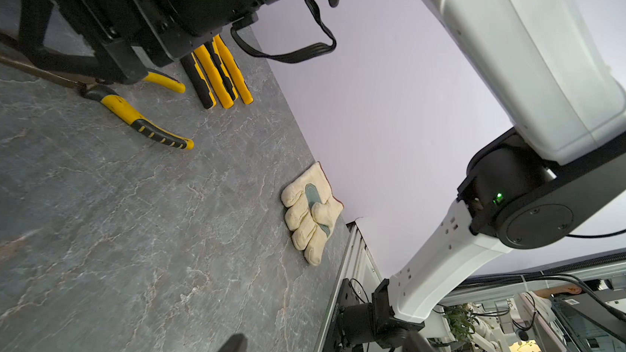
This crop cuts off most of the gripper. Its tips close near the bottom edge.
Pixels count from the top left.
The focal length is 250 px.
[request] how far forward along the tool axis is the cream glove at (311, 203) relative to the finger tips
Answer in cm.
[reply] The cream glove at (311, 203): 39.6 cm.
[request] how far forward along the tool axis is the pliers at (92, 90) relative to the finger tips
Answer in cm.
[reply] The pliers at (92, 90): 17.7 cm.
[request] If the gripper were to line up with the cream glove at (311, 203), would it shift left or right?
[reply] Looks like left.
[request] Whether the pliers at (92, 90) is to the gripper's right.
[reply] no
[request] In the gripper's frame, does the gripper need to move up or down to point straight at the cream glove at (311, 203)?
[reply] Move down.
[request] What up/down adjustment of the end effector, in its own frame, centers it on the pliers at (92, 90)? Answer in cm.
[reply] You'd move 7.2 cm up.
